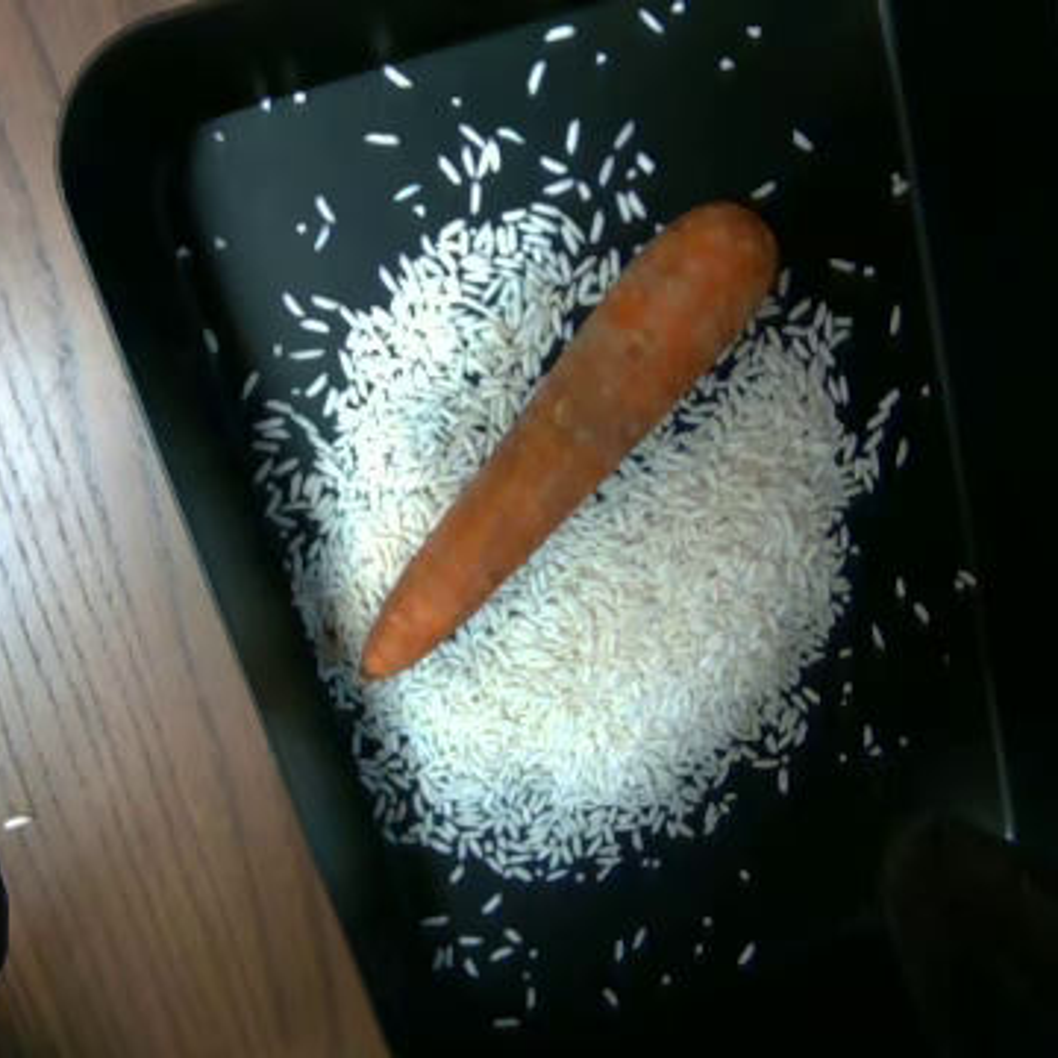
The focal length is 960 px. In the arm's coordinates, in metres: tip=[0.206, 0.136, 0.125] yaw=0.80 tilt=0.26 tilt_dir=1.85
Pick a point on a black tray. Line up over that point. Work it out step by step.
Black tray: pixel (1003, 686)
Where the gripper would land: (360, 543)
Offset right in the picture: about 0.171 m
Offset up in the picture: about -0.042 m
Picture right, in the arm's axes = (cos(yaw), sin(yaw)) = (cos(0.80), sin(0.80)) = (0.697, 0.717)
Picture up, in the arm's axes = (-sin(yaw), cos(yaw)) = (-0.717, 0.697)
Move = offset right * picture right + offset up * picture up = 0.171 * (0.697, 0.717) + (-0.042) * (-0.717, 0.697) = (0.149, 0.093) m
Goal = tip + move = (0.206, 0.136) + (0.149, 0.093) = (0.355, 0.229) m
Distance to move = sqrt(0.149^2 + 0.093^2) = 0.176 m
Lined up before moving (within 0.02 m)? 0.176 >= 0.02, so no
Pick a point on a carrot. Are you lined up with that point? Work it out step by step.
Carrot: pixel (683, 298)
Where the gripper would land: (360, 543)
Offset right in the picture: about 0.064 m
Offset up in the picture: about 0.057 m
Picture right, in the arm's axes = (cos(yaw), sin(yaw)) = (cos(0.80), sin(0.80)) = (0.697, 0.717)
Picture up, in the arm's axes = (-sin(yaw), cos(yaw)) = (-0.717, 0.697)
Move = offset right * picture right + offset up * picture up = 0.064 * (0.697, 0.717) + 0.057 * (-0.717, 0.697) = (0.004, 0.086) m
Goal = tip + move = (0.206, 0.136) + (0.004, 0.086) = (0.210, 0.222) m
Distance to move = sqrt(0.004^2 + 0.086^2) = 0.086 m
Lined up (within 0.02 m)? 0.086 >= 0.02, so no
